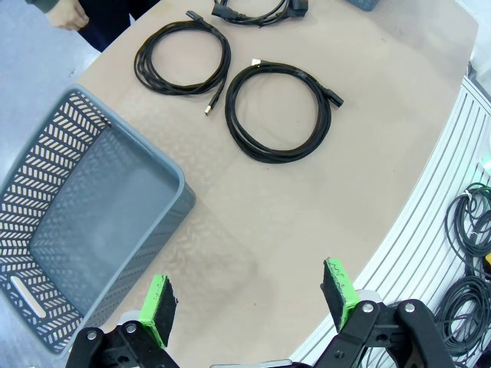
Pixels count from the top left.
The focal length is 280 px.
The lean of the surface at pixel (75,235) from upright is 89 degrees.
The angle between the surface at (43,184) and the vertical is 3 degrees.
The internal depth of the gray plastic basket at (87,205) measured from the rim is 0.125 metres.
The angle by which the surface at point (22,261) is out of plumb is 1 degree.
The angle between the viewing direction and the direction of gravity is 9 degrees.
